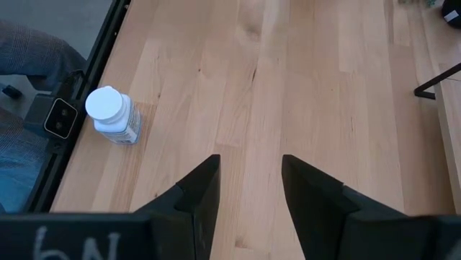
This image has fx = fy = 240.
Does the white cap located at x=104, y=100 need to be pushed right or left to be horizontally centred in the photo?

Right

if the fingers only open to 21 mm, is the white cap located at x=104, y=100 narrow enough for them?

No

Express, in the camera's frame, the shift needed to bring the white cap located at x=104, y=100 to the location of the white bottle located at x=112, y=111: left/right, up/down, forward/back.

Right: 10 mm / down: 13 mm / back: 3 mm

